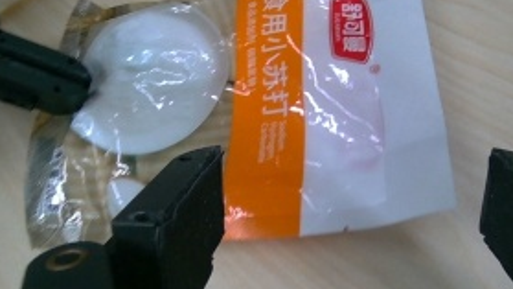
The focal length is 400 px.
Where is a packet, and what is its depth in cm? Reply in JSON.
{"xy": [273, 65], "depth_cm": 19.9}
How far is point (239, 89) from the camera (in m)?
0.199
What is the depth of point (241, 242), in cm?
18.4
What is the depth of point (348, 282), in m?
0.170
